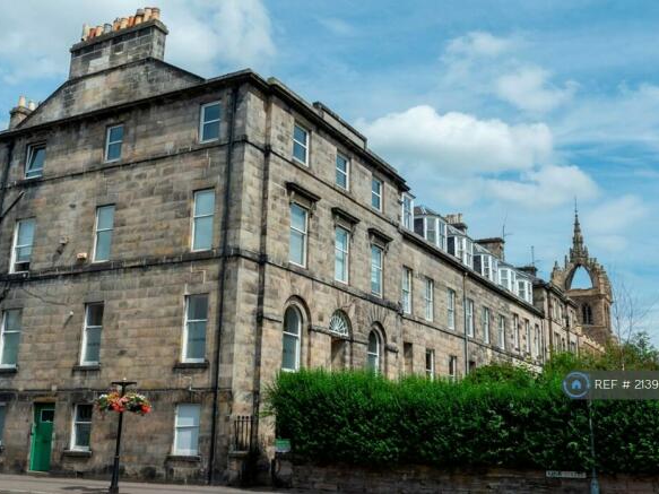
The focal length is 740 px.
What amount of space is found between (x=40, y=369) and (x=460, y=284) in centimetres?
2377

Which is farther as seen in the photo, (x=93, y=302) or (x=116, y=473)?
(x=93, y=302)

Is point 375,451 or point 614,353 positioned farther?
point 614,353

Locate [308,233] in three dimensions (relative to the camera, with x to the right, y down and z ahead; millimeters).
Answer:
(-764, -483, 26446)

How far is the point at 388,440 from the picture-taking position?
65.0 feet

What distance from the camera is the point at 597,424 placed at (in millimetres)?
17656

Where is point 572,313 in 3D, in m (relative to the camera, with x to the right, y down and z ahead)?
(21.05, 5.78, 64.04)

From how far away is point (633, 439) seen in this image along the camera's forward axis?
1735cm

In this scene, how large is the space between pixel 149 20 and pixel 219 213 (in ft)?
28.4

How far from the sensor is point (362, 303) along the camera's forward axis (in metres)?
29.1

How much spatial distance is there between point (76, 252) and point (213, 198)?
581 cm

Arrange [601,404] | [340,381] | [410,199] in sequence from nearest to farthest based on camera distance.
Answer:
[601,404], [340,381], [410,199]

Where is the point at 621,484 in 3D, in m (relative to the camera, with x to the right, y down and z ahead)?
(6.96, 5.66, 17.63)

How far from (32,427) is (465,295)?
2462 cm

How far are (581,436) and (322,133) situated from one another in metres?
15.2

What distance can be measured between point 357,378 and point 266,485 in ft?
14.0

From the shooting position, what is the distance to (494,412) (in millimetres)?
18881

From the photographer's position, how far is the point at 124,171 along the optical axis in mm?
26339

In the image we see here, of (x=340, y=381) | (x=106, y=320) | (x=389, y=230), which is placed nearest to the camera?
(x=340, y=381)

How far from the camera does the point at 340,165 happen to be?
29700 mm

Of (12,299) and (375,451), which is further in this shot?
(12,299)

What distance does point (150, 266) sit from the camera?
2461cm

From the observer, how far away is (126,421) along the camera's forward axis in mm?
23785
